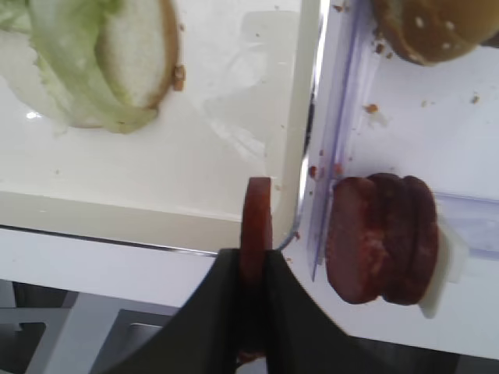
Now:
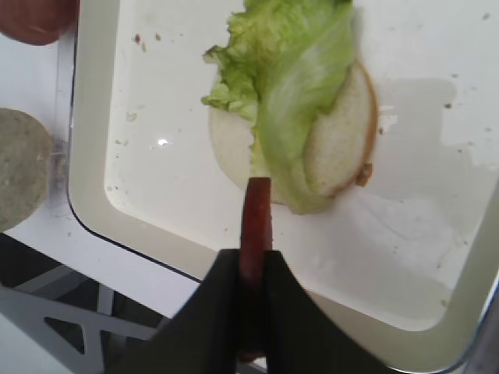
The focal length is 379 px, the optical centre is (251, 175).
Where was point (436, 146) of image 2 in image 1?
[236, 33]
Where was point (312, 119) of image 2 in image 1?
[100, 21]
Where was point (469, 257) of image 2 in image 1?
[289, 138]
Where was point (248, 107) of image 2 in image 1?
[22, 19]
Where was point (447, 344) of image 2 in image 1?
[285, 222]
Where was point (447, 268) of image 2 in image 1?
[273, 154]
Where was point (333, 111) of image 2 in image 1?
[121, 9]
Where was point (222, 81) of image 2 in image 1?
out of view
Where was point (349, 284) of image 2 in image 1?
[194, 194]
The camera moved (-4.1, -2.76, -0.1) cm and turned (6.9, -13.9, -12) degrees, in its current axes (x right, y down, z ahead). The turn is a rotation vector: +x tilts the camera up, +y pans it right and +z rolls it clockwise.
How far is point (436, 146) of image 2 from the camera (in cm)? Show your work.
In image 1: (236, 33)
Lens distortion: small
Corrected for the turn = (236, 33) rotated by (-6.9, 13.9, 12) degrees = (353, 89)
Parallax in x = 353 − 436 = -83 px
Pixels from centre = 353 − 251 = 102 px
Depth = (focal length × move right − pixels from centre × move ahead) / parallax = (379 × (-4.1) − 102 × (-0.1)) / (-83) = (-1553.9 − (-10.2)) / (-83) = -1543.7 / (-83) = 18.6 cm
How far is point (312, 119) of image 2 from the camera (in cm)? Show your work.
In image 1: (100, 21)
Lens distortion: small
Corrected for the turn = (100, 21) rotated by (-6.9, 13.9, 12) degrees = (229, 62)
Parallax in x = 229 − 312 = -83 px
Pixels from centre = 229 − 251 = -22 px
Depth = (focal length × move right − pixels from centre × move ahead) / parallax = (379 × (-4.1) − (-22) × (-0.1)) / (-83) = (-1553.9 − 2.2) / (-83) = -1556.1 / (-83) = 18.7 cm
